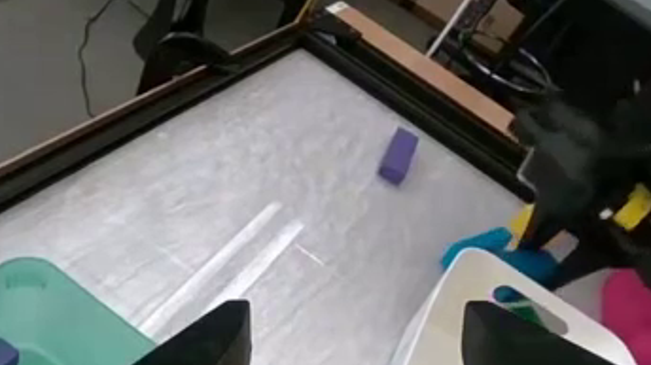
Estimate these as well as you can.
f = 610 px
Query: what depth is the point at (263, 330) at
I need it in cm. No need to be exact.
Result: 41
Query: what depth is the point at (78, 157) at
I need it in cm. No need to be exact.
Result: 43
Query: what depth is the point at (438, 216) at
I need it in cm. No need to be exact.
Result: 59
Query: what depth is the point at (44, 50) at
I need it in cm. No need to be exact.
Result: 188
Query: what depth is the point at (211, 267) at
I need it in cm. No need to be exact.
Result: 43
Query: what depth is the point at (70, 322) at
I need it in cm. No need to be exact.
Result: 31
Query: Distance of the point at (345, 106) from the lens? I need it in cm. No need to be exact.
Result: 66
